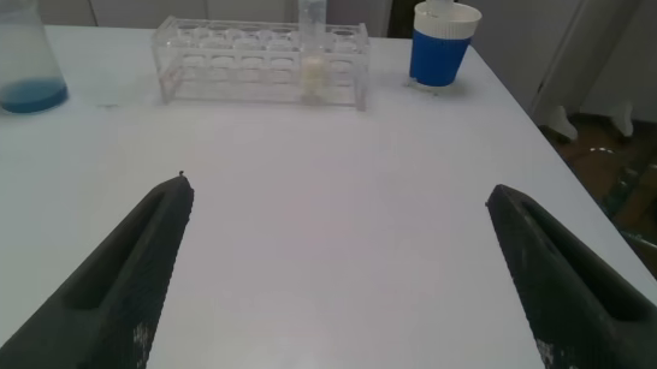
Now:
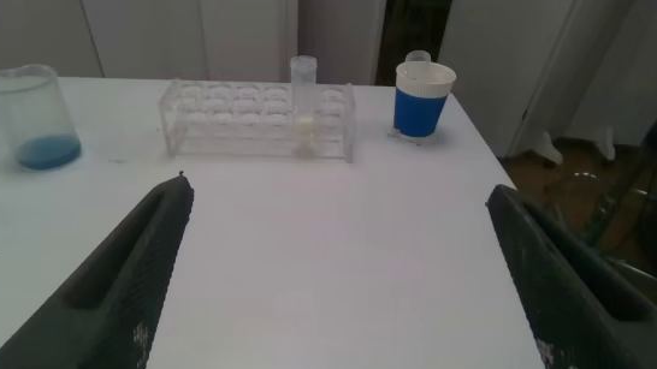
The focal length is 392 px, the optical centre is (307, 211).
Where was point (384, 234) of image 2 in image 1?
[401, 183]
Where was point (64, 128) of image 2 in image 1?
[49, 70]
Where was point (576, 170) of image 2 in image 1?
[592, 145]
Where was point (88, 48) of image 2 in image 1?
[85, 11]
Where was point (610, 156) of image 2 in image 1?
[628, 133]
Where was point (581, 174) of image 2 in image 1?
[598, 150]
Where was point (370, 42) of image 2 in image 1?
[380, 4]
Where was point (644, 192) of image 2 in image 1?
out of view
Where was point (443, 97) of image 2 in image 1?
[465, 41]
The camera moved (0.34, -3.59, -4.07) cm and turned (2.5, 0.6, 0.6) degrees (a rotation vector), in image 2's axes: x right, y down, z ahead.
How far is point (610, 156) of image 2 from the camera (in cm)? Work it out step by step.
Match in image 1: (628, 133)
Lens distortion: small
With the camera's turn undone = (628, 133) rotated by (-2.5, -0.6, -0.6) degrees = (618, 148)
Parallax in x = 618 − 610 = 8 px, too small to triangulate
Depth ≈ 171.8 cm
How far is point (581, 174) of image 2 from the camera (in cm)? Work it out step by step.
Match in image 1: (598, 150)
Lens distortion: small
With the camera's turn undone = (598, 150) rotated by (-2.5, -0.6, -0.6) degrees = (589, 165)
Parallax in y = 165 − 174 = -9 px, too small to triangulate
Depth ≈ 162.5 cm
